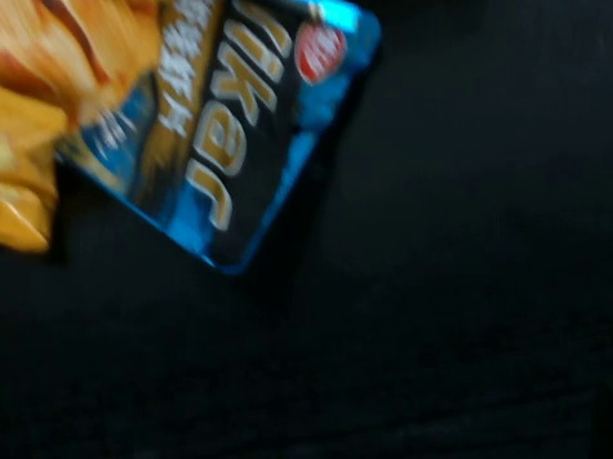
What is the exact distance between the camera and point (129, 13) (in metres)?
0.363

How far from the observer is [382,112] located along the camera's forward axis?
389mm

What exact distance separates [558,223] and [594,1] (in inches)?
4.51

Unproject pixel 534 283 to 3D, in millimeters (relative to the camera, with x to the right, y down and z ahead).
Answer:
(106, 25, 359)

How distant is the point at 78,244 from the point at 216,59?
121mm

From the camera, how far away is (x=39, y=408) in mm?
385

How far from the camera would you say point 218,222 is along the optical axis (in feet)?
1.135

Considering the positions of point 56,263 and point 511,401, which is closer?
point 511,401

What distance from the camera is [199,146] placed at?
1.150 ft

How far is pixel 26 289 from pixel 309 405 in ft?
0.508

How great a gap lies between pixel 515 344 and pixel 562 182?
8.0 centimetres

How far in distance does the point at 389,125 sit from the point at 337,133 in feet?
0.086

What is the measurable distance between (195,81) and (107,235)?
0.098m

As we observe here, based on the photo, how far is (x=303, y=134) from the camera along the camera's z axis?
1.203ft

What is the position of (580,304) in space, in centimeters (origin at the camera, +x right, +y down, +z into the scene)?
(12.5, 3.4, 35.4)

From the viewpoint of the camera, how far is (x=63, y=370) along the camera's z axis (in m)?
0.387

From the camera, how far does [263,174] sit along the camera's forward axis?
356 mm

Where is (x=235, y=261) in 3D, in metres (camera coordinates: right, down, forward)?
(-0.031, 0.014, 0.341)

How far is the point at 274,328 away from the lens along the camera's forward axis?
37.5 centimetres
